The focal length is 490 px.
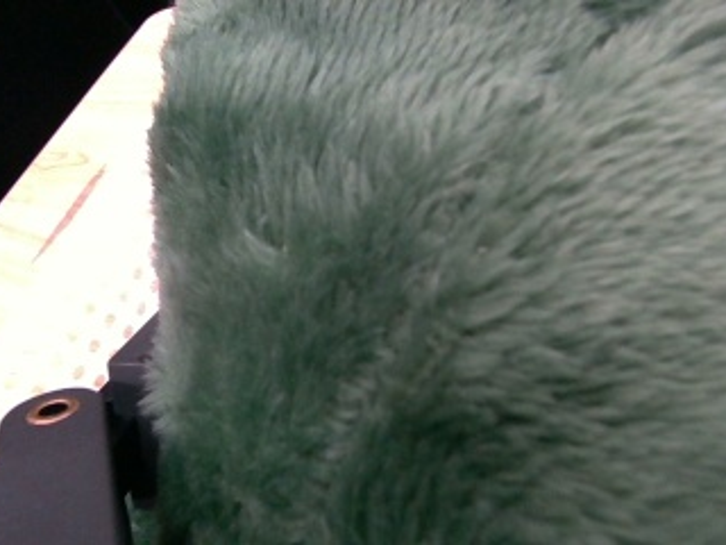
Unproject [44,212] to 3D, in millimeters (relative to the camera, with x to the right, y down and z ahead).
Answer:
(-239, -45, 373)

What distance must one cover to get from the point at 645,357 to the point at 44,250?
1.312 ft

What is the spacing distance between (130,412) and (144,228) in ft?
0.968

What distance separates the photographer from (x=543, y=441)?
4.7 centimetres

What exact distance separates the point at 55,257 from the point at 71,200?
1.99 inches

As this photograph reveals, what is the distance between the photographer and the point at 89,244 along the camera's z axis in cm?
34.8

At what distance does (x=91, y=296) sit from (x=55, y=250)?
2.27 inches

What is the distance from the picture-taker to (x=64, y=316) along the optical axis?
0.321 meters

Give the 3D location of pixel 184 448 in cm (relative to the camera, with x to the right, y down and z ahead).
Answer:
(-2.4, 2.4, 6.7)

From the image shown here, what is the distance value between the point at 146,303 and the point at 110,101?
0.710 feet

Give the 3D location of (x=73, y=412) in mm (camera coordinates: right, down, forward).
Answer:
(-43, 21, 74)

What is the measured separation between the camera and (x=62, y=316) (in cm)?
32.1

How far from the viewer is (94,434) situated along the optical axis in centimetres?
6.9

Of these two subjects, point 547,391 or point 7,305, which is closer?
point 547,391

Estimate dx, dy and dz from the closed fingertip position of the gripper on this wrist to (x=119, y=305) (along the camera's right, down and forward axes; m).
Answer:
(-0.167, 0.012, 0.204)

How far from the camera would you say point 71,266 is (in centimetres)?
34.1

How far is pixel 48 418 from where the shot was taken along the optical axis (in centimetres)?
7.3

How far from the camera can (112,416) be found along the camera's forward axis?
0.252 feet

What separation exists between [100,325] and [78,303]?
0.093 ft

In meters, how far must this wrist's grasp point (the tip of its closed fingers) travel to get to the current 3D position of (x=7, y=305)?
0.336

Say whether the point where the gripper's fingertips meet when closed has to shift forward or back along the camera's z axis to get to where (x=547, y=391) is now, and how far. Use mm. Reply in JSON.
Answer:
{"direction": "back", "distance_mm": 65}

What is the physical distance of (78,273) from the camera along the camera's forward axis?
33.7 cm

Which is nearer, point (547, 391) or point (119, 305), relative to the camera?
point (547, 391)
